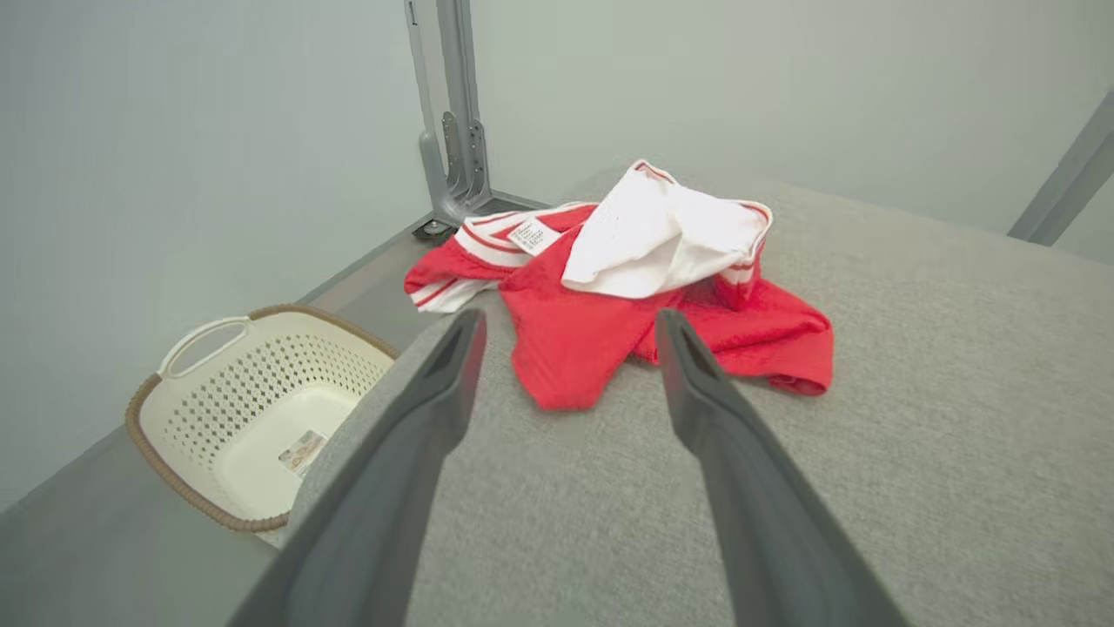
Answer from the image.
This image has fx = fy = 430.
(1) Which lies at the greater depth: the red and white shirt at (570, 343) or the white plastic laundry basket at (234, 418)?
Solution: The white plastic laundry basket.
